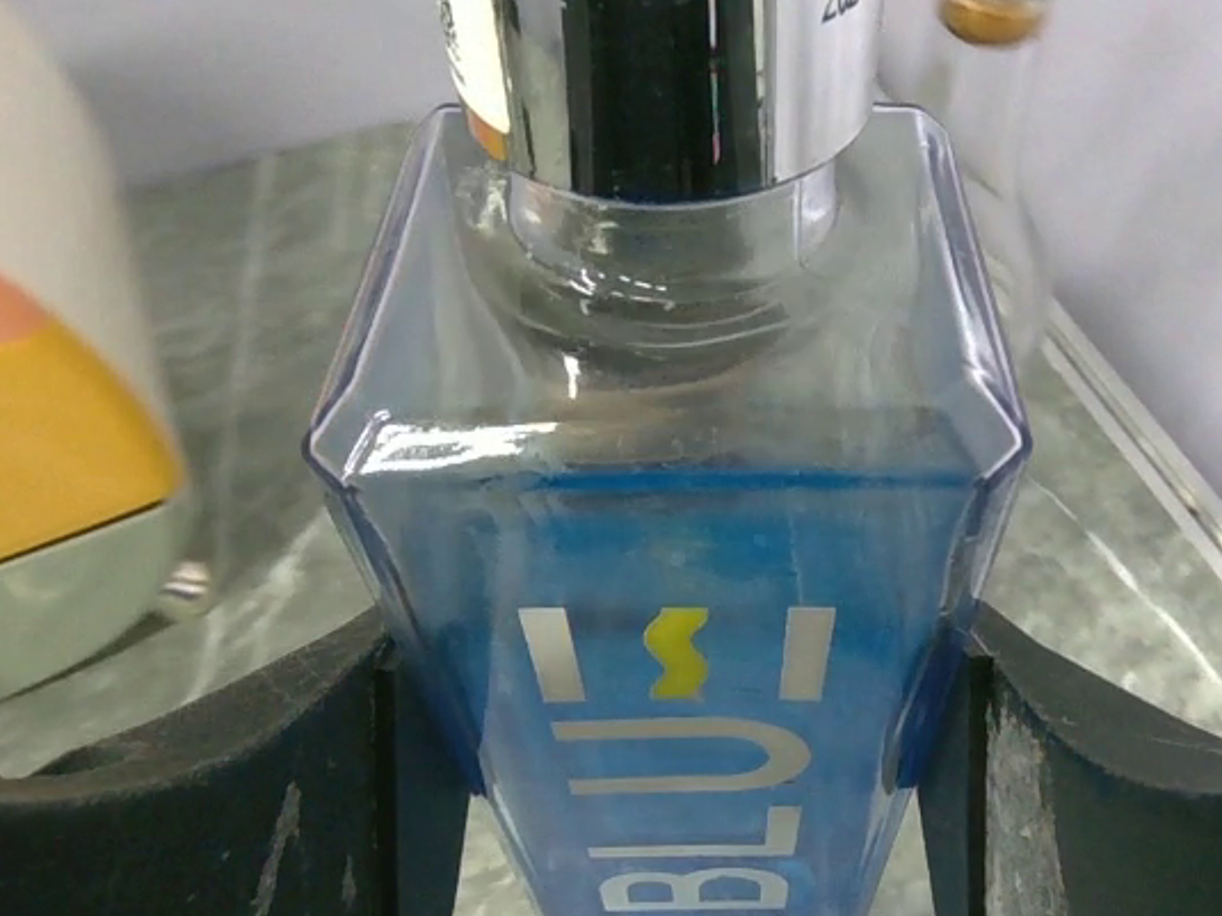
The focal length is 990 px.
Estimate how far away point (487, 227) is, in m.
0.09
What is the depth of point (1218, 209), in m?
0.43
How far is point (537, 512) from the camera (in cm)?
8.5
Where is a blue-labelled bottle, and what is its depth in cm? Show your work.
Position in the image: (668, 437)
Endpoints: (318, 470), (1017, 470)
Size in pixels = 1017 - 318 = 699 px
True size ≈ 5.9 cm
Depth = focal length · true size / size in pixels = 990 · 5.9 / 699 = 8.4 cm
